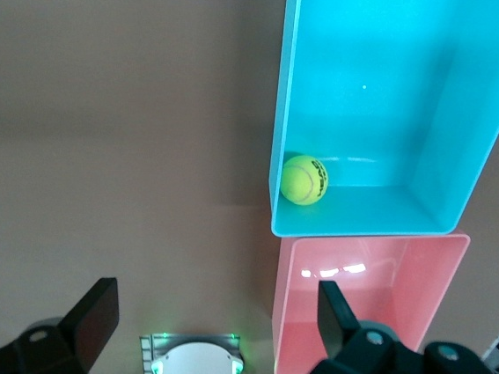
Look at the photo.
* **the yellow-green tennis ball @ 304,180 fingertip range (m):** 0.288
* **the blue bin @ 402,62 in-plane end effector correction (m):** right 0.214, up 0.157
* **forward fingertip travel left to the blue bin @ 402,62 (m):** 0.280
